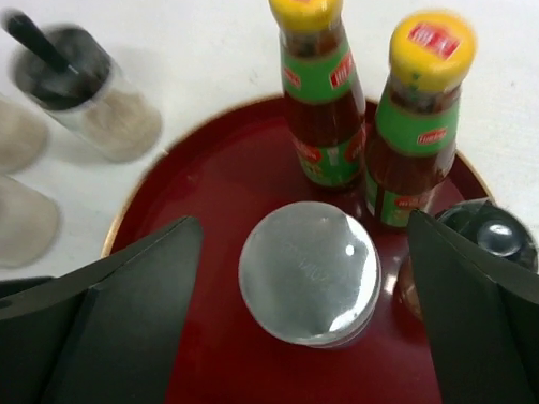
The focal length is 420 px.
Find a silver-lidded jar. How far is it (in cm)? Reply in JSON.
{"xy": [309, 263], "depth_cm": 17.3}
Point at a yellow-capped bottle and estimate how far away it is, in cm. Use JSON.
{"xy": [412, 141], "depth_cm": 20.3}
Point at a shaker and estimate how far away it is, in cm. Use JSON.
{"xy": [16, 220], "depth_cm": 31.7}
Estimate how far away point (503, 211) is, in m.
0.18
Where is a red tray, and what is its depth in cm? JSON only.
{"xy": [233, 170], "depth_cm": 36.3}
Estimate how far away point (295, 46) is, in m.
0.20
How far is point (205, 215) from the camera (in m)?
0.35
